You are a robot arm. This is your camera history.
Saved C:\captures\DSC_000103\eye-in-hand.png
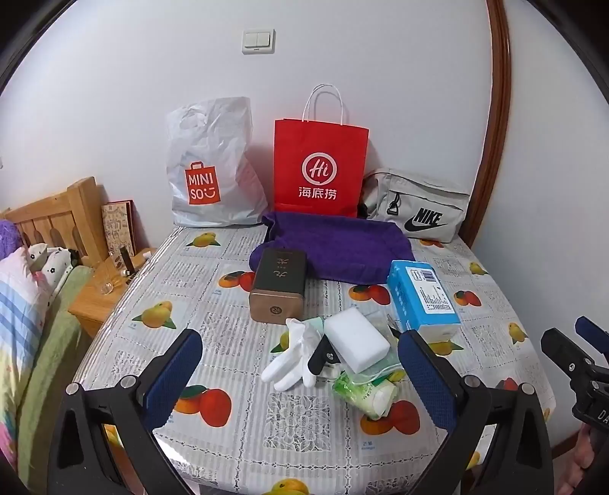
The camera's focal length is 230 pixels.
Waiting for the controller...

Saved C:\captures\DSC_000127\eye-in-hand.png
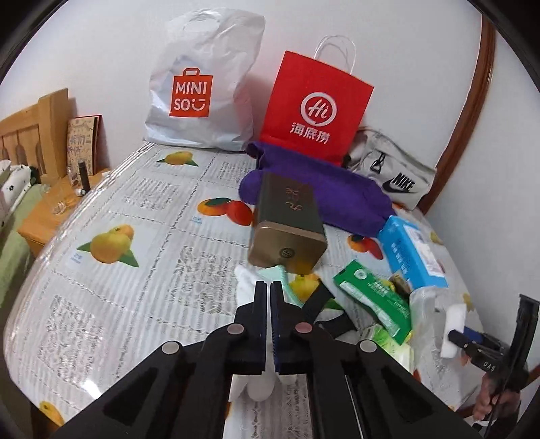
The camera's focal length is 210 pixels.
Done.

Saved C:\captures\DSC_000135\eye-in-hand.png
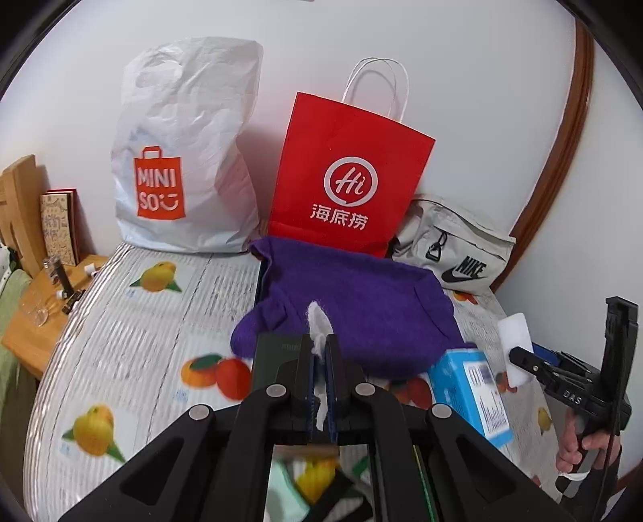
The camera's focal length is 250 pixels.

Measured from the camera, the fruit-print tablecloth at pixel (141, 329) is 10 in away.
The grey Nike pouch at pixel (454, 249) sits 18 in from the camera.
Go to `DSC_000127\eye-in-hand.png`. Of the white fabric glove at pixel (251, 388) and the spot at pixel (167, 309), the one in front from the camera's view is the white fabric glove at pixel (251, 388).
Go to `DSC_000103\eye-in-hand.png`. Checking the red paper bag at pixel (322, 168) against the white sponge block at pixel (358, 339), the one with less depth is the white sponge block.
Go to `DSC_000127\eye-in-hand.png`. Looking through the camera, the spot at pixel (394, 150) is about 19 in away.
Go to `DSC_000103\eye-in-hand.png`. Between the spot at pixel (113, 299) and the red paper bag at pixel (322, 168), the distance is 29 in.
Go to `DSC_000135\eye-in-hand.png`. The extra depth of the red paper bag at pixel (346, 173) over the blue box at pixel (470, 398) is 4 in.
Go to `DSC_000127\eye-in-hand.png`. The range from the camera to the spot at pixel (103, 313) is 6 in.
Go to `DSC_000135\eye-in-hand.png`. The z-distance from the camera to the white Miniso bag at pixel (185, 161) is 9 in.
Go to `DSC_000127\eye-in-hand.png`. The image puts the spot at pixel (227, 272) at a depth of 9 in.
